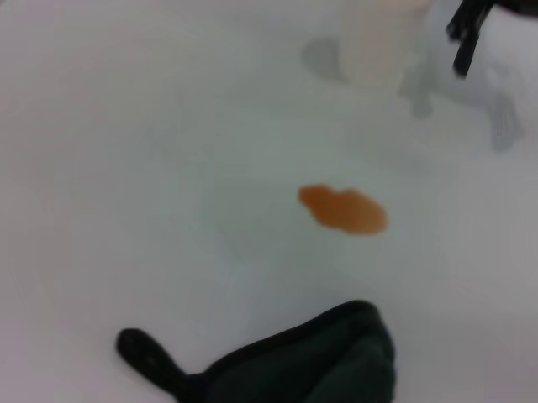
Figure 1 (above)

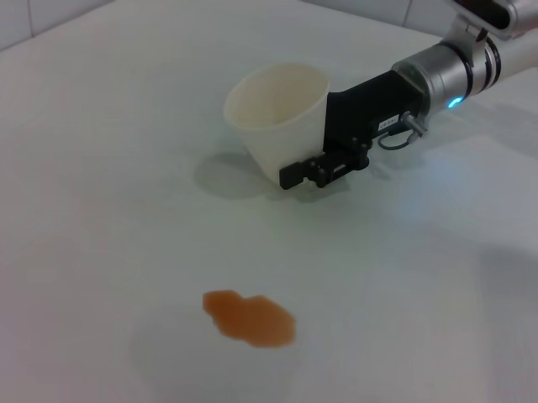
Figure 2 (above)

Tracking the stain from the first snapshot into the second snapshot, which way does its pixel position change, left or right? left
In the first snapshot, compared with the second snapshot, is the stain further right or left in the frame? right
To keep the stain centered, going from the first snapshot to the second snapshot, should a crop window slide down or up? down
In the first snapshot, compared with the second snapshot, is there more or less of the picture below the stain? more
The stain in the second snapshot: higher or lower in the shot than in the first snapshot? lower
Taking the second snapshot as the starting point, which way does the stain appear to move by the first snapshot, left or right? right
